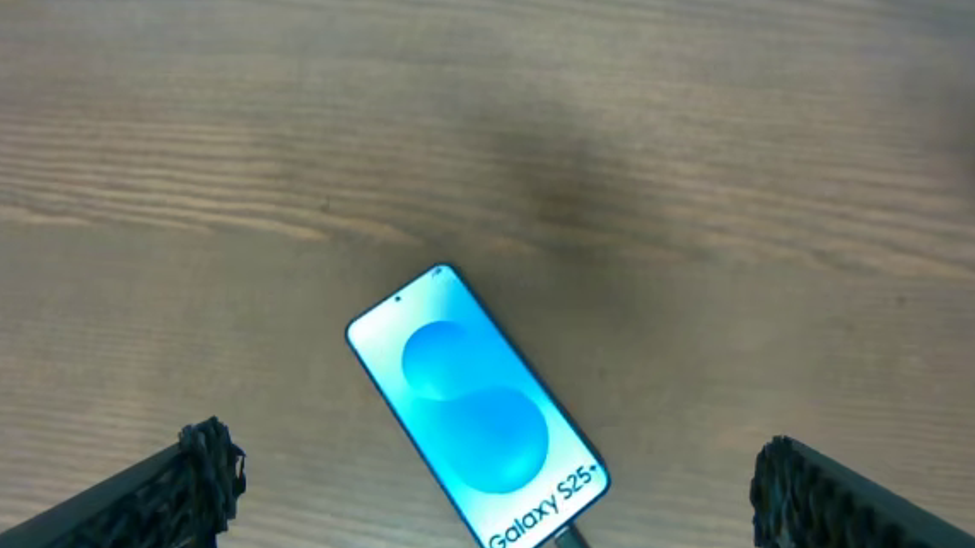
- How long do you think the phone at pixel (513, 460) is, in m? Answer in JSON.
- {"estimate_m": 0.153}
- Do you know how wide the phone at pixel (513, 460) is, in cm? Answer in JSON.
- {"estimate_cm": 7.3}
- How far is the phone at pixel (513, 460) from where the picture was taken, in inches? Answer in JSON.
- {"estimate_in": 11.3}
